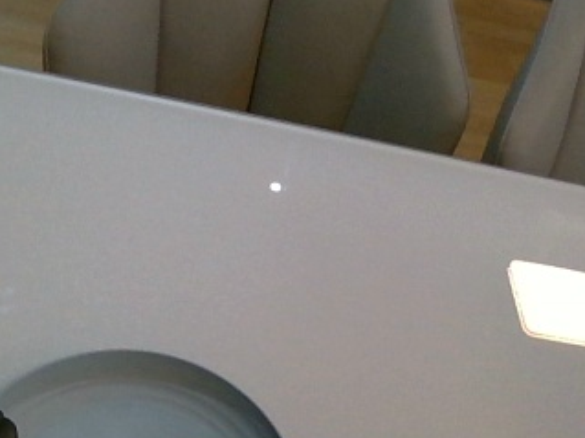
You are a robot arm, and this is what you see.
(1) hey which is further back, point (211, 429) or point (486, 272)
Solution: point (486, 272)
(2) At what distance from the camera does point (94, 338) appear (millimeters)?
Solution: 500 millimeters
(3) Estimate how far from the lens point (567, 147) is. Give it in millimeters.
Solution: 909 millimeters
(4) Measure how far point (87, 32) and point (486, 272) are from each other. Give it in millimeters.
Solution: 484 millimeters
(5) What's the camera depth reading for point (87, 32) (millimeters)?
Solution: 793 millimeters
